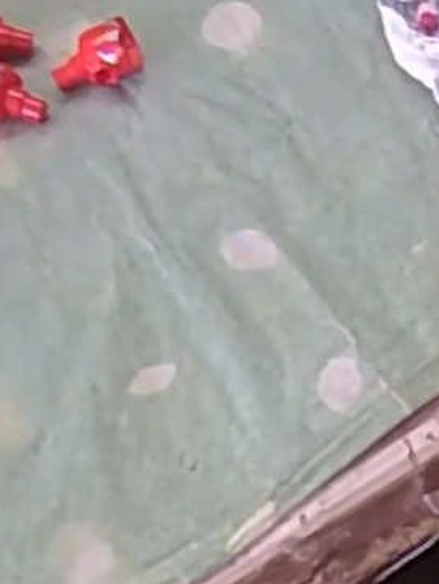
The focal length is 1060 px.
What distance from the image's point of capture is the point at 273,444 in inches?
10.57

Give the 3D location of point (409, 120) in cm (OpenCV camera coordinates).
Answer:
(5.5, -4.9, 30.7)

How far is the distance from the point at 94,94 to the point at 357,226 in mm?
86

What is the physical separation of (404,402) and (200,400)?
0.053 metres

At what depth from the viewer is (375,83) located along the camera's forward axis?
31.3cm

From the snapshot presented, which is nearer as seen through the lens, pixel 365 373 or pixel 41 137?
pixel 365 373

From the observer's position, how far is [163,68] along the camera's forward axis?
0.320 meters

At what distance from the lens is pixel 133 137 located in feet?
1.023

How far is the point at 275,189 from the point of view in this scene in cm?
30.1

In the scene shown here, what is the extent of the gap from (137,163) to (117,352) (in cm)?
5.7

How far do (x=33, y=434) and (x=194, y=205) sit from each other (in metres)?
0.077

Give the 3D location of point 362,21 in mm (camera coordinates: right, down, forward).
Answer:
(43, -80, 322)

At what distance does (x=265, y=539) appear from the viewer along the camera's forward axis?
0.855 feet

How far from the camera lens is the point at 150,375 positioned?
281 mm

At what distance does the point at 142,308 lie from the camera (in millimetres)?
289

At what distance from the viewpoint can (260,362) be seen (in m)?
0.278

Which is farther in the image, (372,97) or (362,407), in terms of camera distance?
(372,97)

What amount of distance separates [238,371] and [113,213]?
0.193 ft

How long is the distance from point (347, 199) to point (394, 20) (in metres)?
0.056

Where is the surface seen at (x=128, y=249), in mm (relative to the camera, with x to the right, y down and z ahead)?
(-25, -11, 296)
